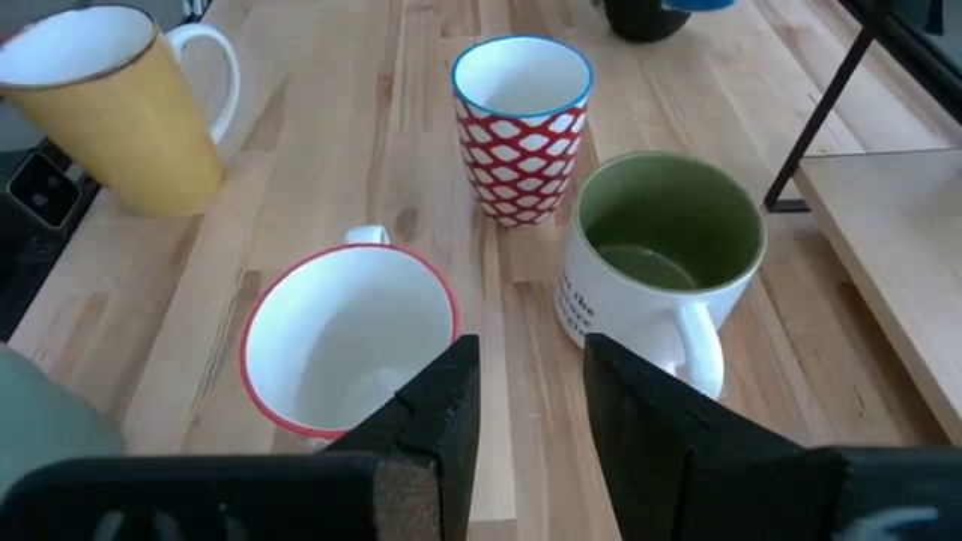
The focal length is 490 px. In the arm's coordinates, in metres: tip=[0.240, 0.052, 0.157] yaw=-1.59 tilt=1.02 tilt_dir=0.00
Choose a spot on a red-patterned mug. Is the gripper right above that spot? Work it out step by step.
Red-patterned mug: pixel (523, 128)
Spot straight below the gripper: (523, 516)
Error right in the picture ≈ 0.006 m
Error up in the picture ≈ 0.176 m
Picture right, in the arm's axes = (cos(yaw), sin(yaw)) = (cos(-1.59), sin(-1.59)) = (-0.019, -1.000)
Picture up, in the arm's axes = (-sin(yaw), cos(yaw)) = (1.000, -0.019)
Move = error right × picture right + error up × picture up = 0.006 × (-0.019, -1.000) + 0.176 × (1.000, -0.019) = (0.176, -0.009) m
Goal = tip + move = (0.240, 0.052) + (0.176, -0.009) = (0.416, 0.043) m
Length of the move = √(0.176² + (-0.009)²) = 0.176 m
Lined up (within 0.02 m)? 0.176 ≥ 0.02, so no
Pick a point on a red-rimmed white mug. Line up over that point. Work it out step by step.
Red-rimmed white mug: pixel (349, 338)
Spot straight below the gripper: (523, 516)
Error right in the picture ≈ -0.087 m
Error up in the picture ≈ 0.075 m
Picture right, in the arm's axes = (cos(yaw), sin(yaw)) = (cos(-1.59), sin(-1.59)) = (-0.019, -1.000)
Picture up, in the arm's axes = (-sin(yaw), cos(yaw)) = (1.000, -0.019)
Move = error right × picture right + error up × picture up = -0.087 × (-0.019, -1.000) + 0.075 × (1.000, -0.019) = (0.077, 0.086) m
Goal = tip + move = (0.240, 0.052) + (0.077, 0.086) = (0.317, 0.138) m
Length of the move = √(0.077² + 0.086²) = 0.115 m
Lined up to begin with (within 0.02 m)? 0.115 ≥ 0.02, so no
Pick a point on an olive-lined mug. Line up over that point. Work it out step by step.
Olive-lined mug: pixel (660, 247)
Spot straight below the gripper: (523, 516)
Error right in the picture ≈ 0.096 m
Error up in the picture ≈ 0.158 m
Picture right, in the arm's axes = (cos(yaw), sin(yaw)) = (cos(-1.59), sin(-1.59)) = (-0.019, -1.000)
Picture up, in the arm's axes = (-sin(yaw), cos(yaw)) = (1.000, -0.019)
Move = error right × picture right + error up × picture up = 0.096 × (-0.019, -1.000) + 0.158 × (1.000, -0.019) = (0.156, -0.099) m
Goal = tip + move = (0.240, 0.052) + (0.156, -0.099) = (0.396, -0.047) m
Length of the move = √(0.156² + (-0.099)²) = 0.185 m
Lined up to begin with (within 0.02 m)? 0.185 ≥ 0.02, so no
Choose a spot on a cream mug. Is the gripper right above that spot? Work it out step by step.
Cream mug: pixel (111, 111)
Spot straight below the gripper: (523, 516)
Error right in the picture ≈ -0.241 m
Error up in the picture ≈ 0.201 m
Picture right, in the arm's axes = (cos(yaw), sin(yaw)) = (cos(-1.59), sin(-1.59)) = (-0.019, -1.000)
Picture up, in the arm's axes = (-sin(yaw), cos(yaw)) = (1.000, -0.019)
Move = error right × picture right + error up × picture up = -0.241 × (-0.019, -1.000) + 0.201 × (1.000, -0.019) = (0.206, 0.237) m
Goal = tip + move = (0.240, 0.052) + (0.206, 0.237) = (0.446, 0.289) m
Length of the move = √(0.206² + 0.237²) = 0.314 m
Lined up (within 0.02 m)? 0.314 ≥ 0.02, so no
